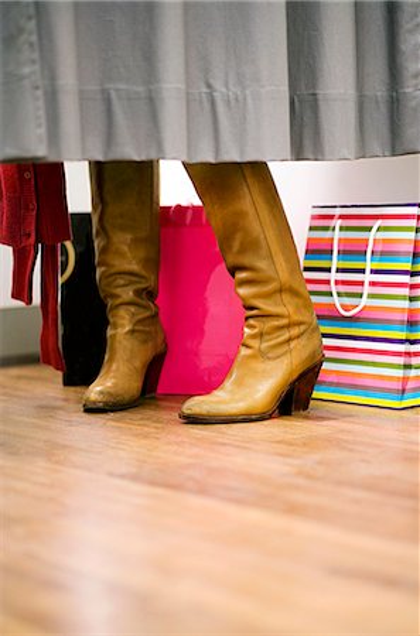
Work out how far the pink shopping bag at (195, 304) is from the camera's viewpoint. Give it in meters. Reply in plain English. Looking through the camera, the pink shopping bag at (195, 304) is about 3.01 m away.
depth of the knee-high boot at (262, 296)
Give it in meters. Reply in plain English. The knee-high boot at (262, 296) is at a depth of 2.70 m.
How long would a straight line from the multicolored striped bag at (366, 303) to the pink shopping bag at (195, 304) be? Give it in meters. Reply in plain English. Straight-line distance, the multicolored striped bag at (366, 303) to the pink shopping bag at (195, 304): 0.32 m.
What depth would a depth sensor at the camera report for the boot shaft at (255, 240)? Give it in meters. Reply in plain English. The scene depth at the boot shaft at (255, 240) is 2.67 m.
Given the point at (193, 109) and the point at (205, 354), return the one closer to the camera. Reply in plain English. In the comparison between the point at (193, 109) and the point at (205, 354), the closer to the camera is the point at (193, 109).
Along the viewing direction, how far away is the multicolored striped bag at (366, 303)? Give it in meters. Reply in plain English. Seen from the camera, the multicolored striped bag at (366, 303) lies at a depth of 2.84 m.
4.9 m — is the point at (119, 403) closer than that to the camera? yes
